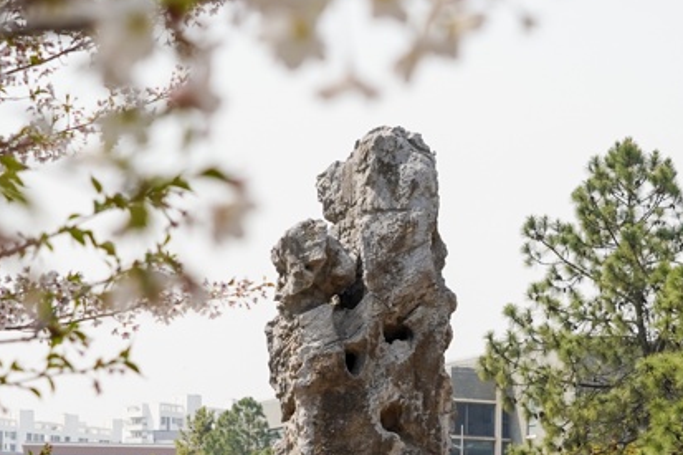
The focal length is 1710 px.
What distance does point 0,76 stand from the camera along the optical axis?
22.2 ft

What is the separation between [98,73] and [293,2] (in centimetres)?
75

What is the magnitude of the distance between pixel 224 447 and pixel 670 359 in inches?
1518

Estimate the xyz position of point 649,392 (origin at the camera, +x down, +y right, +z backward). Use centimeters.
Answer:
(348, 650, -3568)

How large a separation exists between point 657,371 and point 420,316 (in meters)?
17.2

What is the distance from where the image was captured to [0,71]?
260 inches

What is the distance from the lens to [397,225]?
57.3 feet

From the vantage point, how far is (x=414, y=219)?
17.5 meters

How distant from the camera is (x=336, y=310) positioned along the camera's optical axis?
17536 mm

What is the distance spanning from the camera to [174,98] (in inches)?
116

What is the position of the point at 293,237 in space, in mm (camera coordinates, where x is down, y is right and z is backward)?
(104, -481, -17403)

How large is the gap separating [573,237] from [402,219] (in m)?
23.8

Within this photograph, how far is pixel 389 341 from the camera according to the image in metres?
17.6

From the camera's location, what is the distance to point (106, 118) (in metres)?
3.26

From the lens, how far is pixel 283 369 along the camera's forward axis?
1755 cm

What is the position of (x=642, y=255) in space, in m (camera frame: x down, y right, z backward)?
(0.65, 7.14, -40.31)
